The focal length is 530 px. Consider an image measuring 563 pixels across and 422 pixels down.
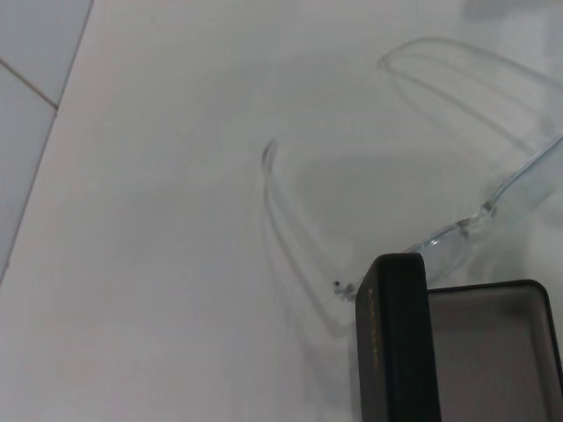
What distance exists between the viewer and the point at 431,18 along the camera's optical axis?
359 mm

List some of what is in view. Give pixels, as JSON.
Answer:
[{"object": "clear glasses", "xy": [476, 223]}]

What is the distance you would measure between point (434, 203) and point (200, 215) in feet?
0.50

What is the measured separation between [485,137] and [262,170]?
13.9 cm

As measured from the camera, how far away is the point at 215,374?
12.27 inches

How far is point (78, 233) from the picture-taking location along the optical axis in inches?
15.77

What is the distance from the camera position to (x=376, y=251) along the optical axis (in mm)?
304

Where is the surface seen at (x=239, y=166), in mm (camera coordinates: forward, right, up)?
(369, -25, 33)

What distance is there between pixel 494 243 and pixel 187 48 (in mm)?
290

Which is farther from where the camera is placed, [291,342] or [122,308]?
[122,308]

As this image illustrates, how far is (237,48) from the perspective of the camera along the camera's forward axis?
420mm

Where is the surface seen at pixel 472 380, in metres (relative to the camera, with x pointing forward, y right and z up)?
(0.256, 0.093, -0.079)

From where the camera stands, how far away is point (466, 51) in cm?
33.5

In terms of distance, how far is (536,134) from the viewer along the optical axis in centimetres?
29.7

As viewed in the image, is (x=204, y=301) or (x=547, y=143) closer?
(x=547, y=143)

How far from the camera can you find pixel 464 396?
0.838 ft

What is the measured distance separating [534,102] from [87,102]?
34.6 centimetres
